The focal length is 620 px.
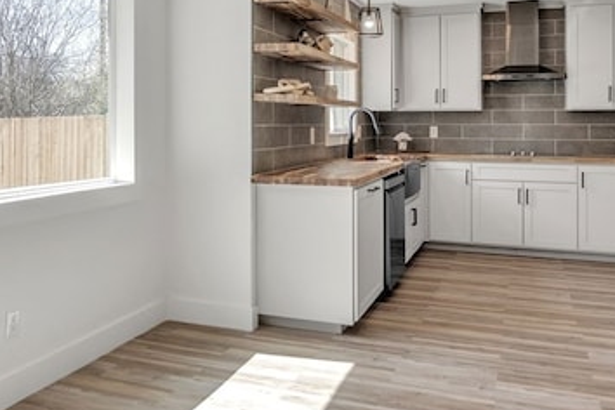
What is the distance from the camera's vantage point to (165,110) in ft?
12.5

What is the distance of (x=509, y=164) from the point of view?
576cm

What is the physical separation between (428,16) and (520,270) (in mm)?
2664

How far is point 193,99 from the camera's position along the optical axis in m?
3.77

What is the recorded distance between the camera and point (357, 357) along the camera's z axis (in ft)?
10.9

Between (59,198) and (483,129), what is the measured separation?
4.69m

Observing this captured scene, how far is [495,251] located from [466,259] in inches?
19.3

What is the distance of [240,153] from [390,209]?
1.17 meters

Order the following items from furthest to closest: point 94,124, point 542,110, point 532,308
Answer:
1. point 542,110
2. point 532,308
3. point 94,124

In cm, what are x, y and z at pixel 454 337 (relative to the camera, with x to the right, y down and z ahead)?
(84, 76, 363)

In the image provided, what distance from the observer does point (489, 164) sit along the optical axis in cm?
581

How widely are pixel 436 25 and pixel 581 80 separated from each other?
1463mm

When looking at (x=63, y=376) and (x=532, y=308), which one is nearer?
(x=63, y=376)

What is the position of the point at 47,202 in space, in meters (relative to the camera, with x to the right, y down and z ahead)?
(-1.21, -0.01, 2.85)

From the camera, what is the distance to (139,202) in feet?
11.9

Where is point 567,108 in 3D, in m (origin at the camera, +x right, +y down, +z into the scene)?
(2.49, -0.93, 5.97)

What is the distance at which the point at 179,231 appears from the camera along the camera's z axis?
3.90 m

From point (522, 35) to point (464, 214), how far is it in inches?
70.8

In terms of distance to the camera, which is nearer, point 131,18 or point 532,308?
point 131,18

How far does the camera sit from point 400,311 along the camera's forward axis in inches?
162

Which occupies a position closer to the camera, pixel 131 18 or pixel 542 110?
pixel 131 18

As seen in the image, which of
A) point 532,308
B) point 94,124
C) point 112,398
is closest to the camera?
point 112,398

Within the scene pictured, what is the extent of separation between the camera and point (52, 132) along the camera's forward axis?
3065mm
